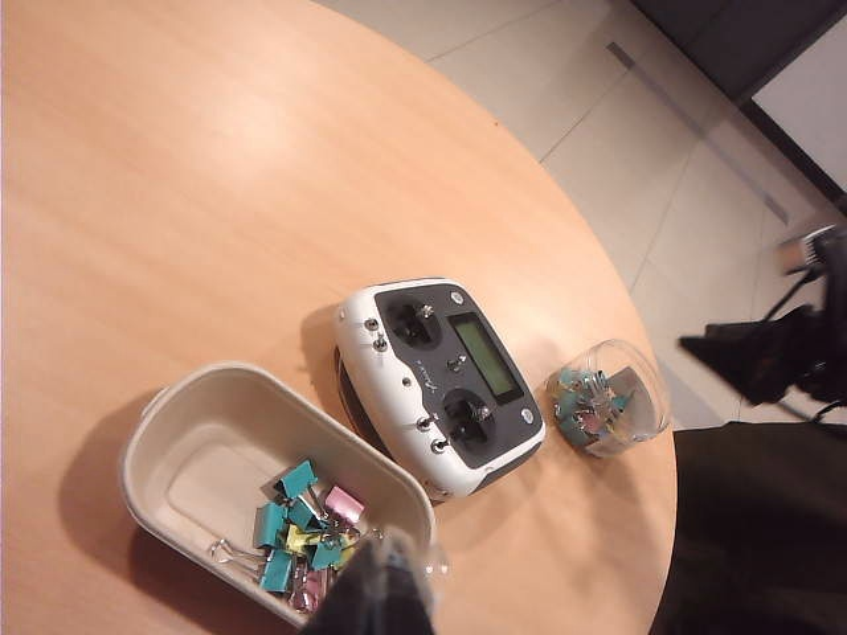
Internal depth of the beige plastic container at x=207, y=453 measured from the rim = 4.9 centimetres
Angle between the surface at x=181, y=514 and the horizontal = 5°
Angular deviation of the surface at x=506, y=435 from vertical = 80°
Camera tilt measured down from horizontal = 44°
